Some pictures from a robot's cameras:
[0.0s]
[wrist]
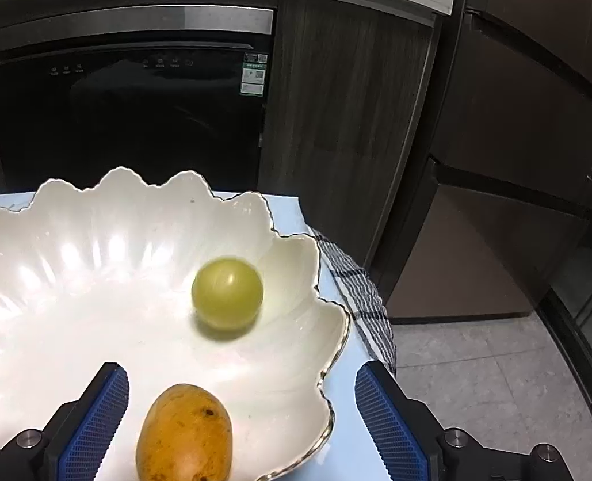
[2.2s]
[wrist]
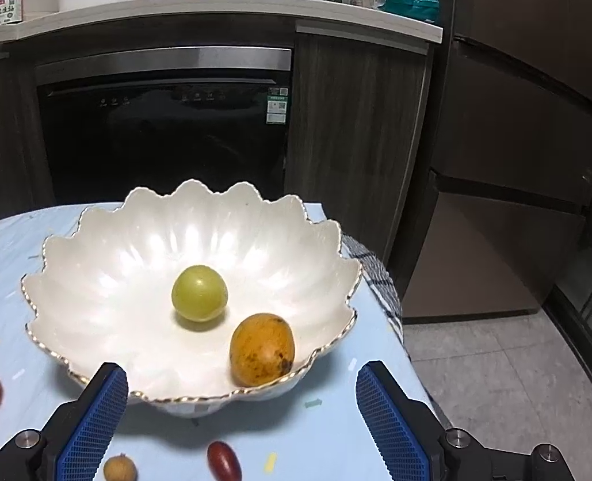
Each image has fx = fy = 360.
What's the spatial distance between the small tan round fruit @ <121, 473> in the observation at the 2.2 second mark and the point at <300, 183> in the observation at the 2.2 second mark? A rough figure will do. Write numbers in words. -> Seventy-six centimetres
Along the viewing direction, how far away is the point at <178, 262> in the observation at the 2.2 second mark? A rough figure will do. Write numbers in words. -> Thirty-seven centimetres
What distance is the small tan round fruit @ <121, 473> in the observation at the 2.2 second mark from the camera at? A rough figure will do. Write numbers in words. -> Sixteen centimetres
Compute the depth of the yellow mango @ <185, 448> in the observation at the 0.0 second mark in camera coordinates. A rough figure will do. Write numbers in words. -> Twelve centimetres
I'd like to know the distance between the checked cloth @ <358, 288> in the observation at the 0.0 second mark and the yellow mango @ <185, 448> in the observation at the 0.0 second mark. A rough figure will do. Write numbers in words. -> Twenty-two centimetres
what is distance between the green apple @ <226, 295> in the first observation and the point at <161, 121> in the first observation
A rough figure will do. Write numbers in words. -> Fifty-four centimetres
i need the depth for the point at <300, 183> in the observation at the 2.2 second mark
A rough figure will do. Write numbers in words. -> Eighty-six centimetres
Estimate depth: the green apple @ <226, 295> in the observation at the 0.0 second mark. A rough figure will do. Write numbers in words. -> Twenty-one centimetres
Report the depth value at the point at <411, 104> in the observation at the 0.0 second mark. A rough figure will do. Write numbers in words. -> Seventy centimetres
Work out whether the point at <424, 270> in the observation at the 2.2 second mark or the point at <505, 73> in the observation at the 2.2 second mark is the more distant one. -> The point at <424, 270> in the observation at the 2.2 second mark
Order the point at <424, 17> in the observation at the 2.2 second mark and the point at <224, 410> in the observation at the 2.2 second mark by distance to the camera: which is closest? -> The point at <224, 410> in the observation at the 2.2 second mark
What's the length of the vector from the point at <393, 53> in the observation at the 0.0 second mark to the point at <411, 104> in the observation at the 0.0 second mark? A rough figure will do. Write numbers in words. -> Twelve centimetres
